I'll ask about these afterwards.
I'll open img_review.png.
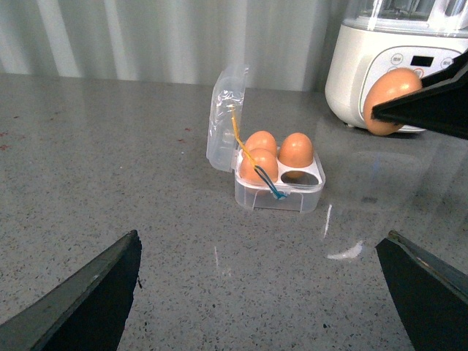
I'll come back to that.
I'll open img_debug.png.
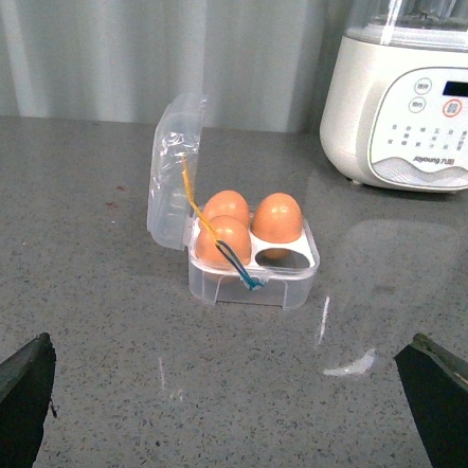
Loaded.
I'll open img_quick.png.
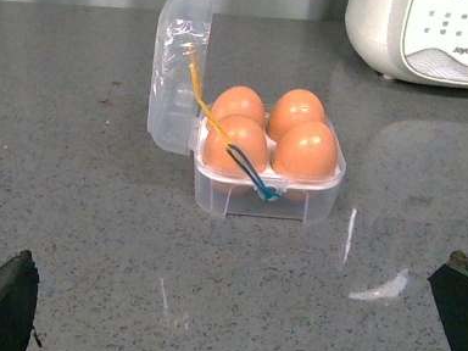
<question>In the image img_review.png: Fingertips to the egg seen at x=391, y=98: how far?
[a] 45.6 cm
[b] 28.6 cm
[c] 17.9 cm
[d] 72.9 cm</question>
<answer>c</answer>
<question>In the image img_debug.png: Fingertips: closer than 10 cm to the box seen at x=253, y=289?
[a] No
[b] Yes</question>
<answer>a</answer>
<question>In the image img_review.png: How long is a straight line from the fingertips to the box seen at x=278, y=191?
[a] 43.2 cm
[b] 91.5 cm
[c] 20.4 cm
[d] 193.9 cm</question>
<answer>c</answer>
